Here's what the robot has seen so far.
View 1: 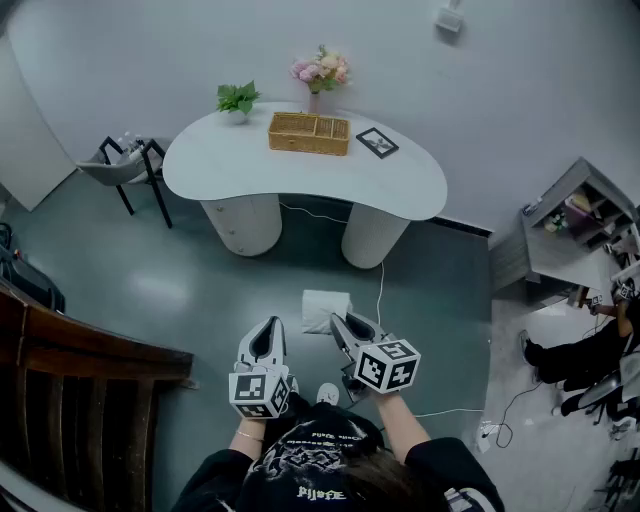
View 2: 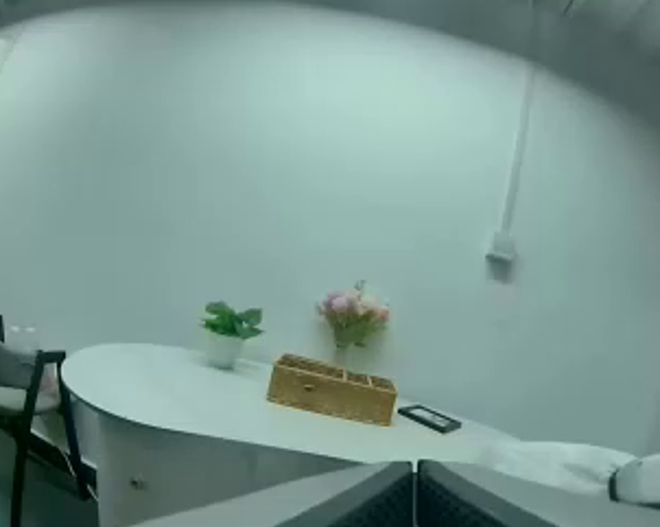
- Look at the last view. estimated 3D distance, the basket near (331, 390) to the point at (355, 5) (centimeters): 159.3
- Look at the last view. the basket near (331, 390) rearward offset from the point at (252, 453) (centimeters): 24.2
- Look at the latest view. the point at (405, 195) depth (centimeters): 119.3
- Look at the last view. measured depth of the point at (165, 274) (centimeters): 127.5
